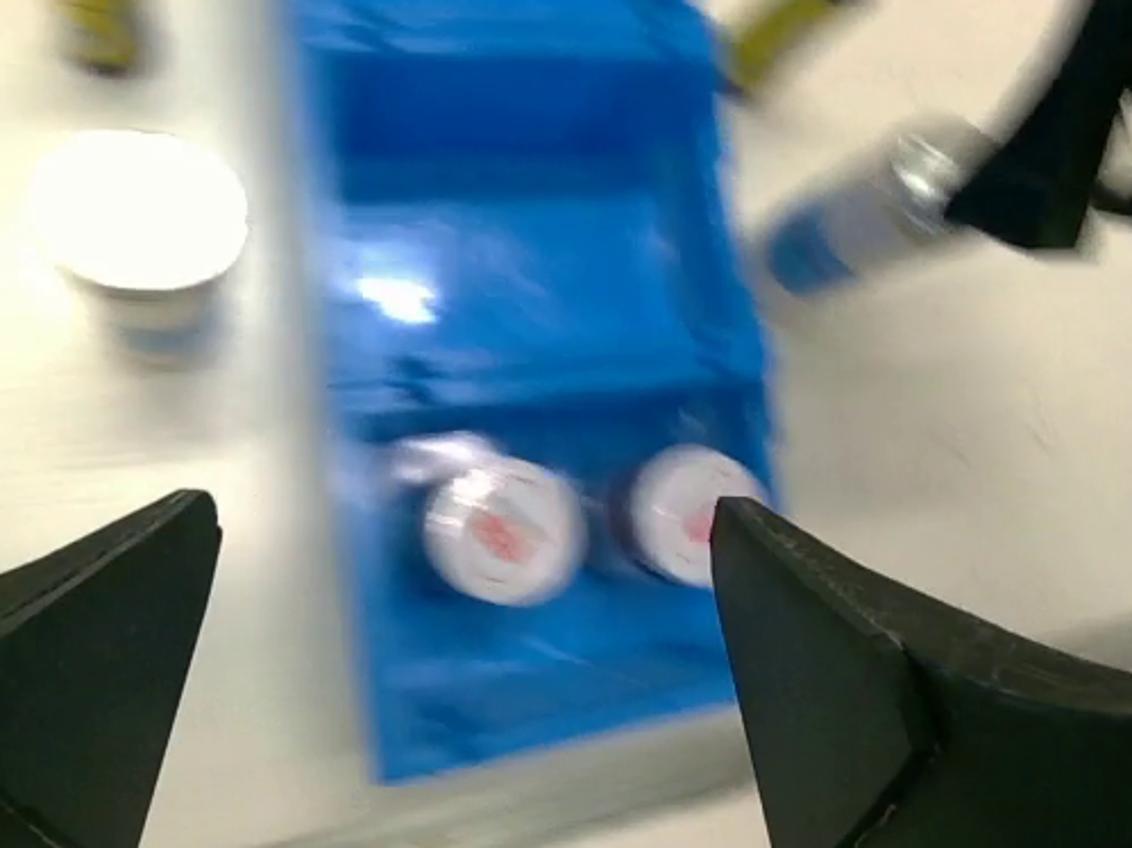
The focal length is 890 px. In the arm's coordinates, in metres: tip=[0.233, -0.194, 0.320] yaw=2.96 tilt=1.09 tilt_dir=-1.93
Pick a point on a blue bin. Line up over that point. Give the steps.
Blue bin: pixel (525, 275)
Going straight down, the gripper lands at: (281, 552)
Gap right in the image ≈ 0.123 m
Gap up in the image ≈ 0.153 m
Image right, in the arm's axes = (cos(yaw), sin(yaw)) = (cos(2.96), sin(2.96)) = (-0.984, 0.181)
Image up, in the arm's axes = (-sin(yaw), cos(yaw)) = (-0.181, -0.984)
Move = gap right × image right + gap up × image up = 0.123 × (-0.984, 0.181) + 0.153 × (-0.181, -0.984) = (-0.149, -0.128) m
New position = tip + move = (0.233, -0.194) + (-0.149, -0.128) = (0.084, -0.322) m
Length of the move = √((-0.149)² + (-0.128)²) = 0.196 m
Lined up before the move (within 0.02 m)? 0.196 ≥ 0.02, so no
